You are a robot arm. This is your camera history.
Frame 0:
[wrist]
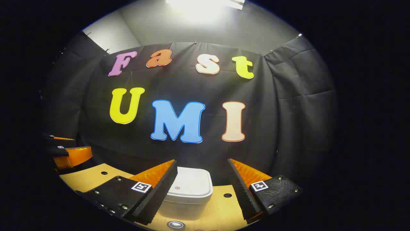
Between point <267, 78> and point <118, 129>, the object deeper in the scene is point <267, 78>.
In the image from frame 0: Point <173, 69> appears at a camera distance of 63 cm.
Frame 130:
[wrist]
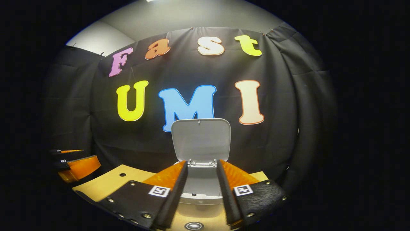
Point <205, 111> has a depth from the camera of 56 cm.
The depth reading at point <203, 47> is 54 cm.
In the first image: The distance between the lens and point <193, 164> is 60 cm.
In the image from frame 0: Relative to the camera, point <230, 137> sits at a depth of 64 cm.
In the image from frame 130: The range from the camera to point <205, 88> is 56 cm.
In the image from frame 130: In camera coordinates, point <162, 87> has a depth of 56 cm.
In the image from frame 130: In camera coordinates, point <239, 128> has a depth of 56 cm.
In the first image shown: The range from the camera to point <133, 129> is 57 cm.
